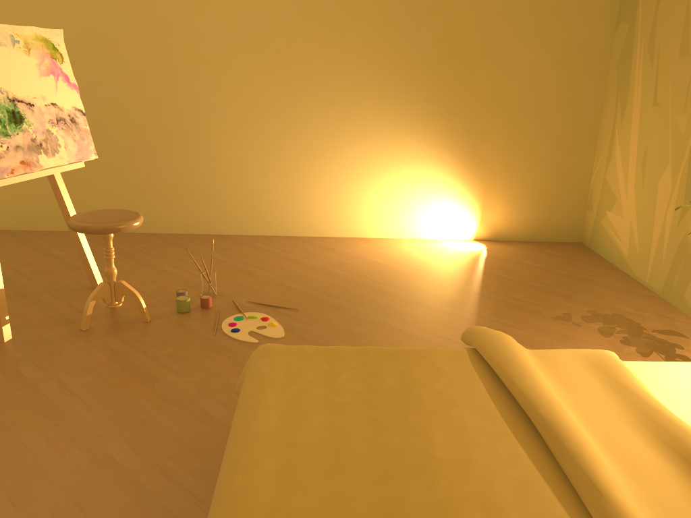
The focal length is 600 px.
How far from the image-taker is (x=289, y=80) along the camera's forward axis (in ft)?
14.4

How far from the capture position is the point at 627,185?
13.6ft

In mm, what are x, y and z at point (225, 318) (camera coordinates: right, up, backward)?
(-636, -317, -3179)

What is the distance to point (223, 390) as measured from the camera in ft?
8.15

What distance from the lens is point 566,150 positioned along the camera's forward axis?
15.2 ft

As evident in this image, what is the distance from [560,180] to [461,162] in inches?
31.7

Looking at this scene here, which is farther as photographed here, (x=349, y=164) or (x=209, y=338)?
(x=349, y=164)

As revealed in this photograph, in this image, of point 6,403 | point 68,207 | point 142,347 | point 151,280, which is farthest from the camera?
point 151,280

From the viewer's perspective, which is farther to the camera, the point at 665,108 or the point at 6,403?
the point at 665,108

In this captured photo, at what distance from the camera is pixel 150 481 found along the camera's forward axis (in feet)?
6.33

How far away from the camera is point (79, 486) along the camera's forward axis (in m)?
1.90

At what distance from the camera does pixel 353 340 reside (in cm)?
297

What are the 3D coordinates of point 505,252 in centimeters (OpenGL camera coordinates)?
(121, 5, -452)

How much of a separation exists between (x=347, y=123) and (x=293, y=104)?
0.43 m

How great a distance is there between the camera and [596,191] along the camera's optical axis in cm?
461

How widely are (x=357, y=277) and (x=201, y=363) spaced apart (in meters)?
1.43

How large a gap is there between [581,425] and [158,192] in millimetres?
3804

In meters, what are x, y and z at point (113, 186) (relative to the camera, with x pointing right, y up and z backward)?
(-1.77, 0.56, -4.58)

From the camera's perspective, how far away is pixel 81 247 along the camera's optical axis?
3.41 meters

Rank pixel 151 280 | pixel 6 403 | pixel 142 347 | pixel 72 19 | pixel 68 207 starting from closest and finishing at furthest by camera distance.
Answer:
pixel 6 403
pixel 142 347
pixel 68 207
pixel 151 280
pixel 72 19

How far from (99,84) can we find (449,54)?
2555 millimetres

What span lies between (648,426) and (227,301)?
2368mm

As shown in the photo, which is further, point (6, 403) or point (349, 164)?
point (349, 164)
